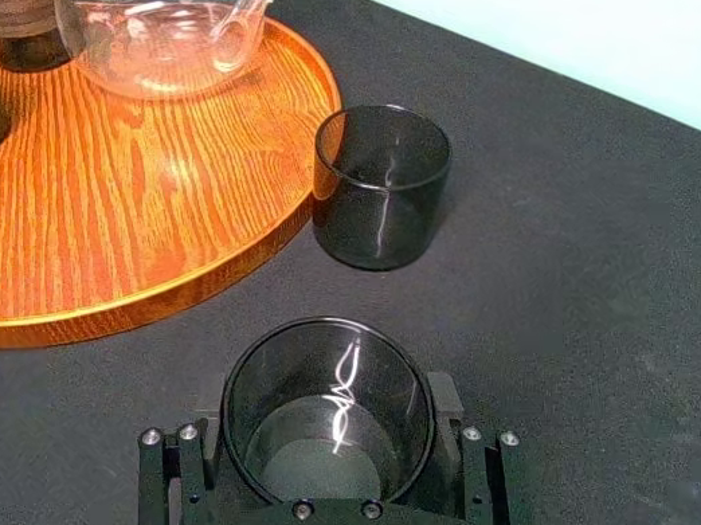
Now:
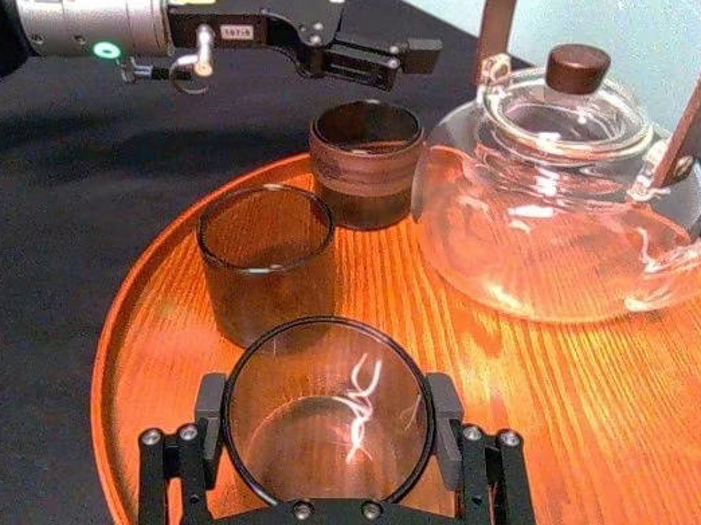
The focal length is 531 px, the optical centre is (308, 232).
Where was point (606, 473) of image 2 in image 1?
[204, 171]
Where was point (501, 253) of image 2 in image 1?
[121, 48]
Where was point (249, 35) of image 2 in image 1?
out of view
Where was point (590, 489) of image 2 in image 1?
[192, 181]
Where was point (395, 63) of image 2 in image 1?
out of view
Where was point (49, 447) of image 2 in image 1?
out of view
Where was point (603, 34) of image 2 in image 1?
out of view
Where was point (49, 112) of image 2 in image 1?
out of view
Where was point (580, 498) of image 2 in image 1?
[185, 187]
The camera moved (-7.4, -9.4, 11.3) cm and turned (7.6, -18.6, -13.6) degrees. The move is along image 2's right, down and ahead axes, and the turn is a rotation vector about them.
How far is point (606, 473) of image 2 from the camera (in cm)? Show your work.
Match in image 1: (204, 171)
Lens distortion: small
Corrected for the turn = (204, 171) rotated by (-7.6, 18.6, 13.6) degrees = (386, 240)
Parallax in y = 240 − 473 = -233 px
Pixels from centre = 240 − 232 = 8 px
Depth = (focal length × move down − pixels from centre × move ahead) ÷ parallax = (531 × (-9.4) − 8 × 11.3) ÷ (-233) = (-4991.4 − 90.4) ÷ (-233) = -5081.8 ÷ (-233) = 21.8 cm
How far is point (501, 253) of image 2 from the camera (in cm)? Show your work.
Match in image 1: (121, 48)
Lens distortion: small
Corrected for the turn = (121, 48) rotated by (-7.6, 18.6, 13.6) degrees = (339, 114)
Parallax in x = 339 − 501 = -162 px
Pixels from centre = 339 − 308 = 31 px
Depth = (focal length × move right − pixels from centre × move ahead) ÷ parallax = (531 × (-7.4) − 31 × 11.3) ÷ (-162) = (-3929.4 − 350.3) ÷ (-162) = -4279.7 ÷ (-162) = 26.4 cm
